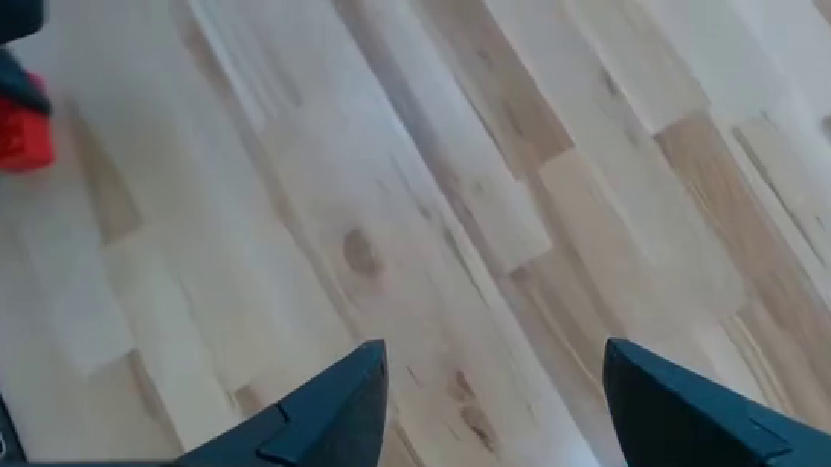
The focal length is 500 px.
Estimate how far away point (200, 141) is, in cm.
32.9
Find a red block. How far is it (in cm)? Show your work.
Position in the image: (12, 127)
Endpoints: (8, 99), (21, 171)
Size in the image = √((21 − 8)² + (171 − 99)²) = 73 px
Physical size ≈ 4.5 cm
Distance = focal length × physical size ÷ size in the image = 500 × 4.5 ÷ 73 = 30.8 cm
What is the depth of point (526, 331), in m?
0.299
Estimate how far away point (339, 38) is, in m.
0.331
